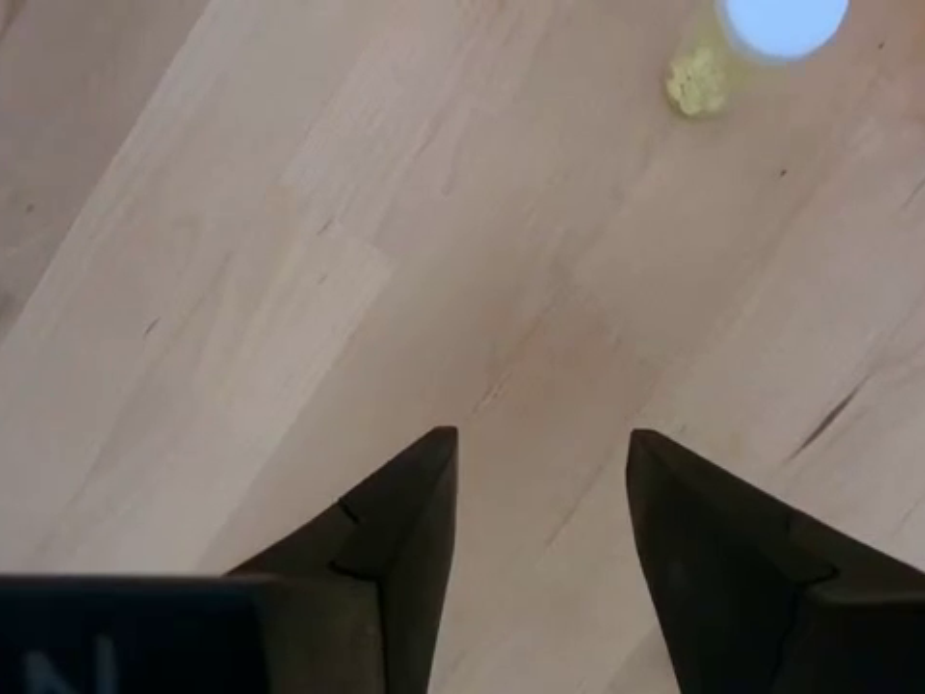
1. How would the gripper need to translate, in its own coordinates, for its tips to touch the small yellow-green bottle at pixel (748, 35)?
right by 4.6 centimetres, up by 7.4 centimetres and forward by 5.3 centimetres
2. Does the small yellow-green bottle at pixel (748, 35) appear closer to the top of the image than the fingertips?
yes
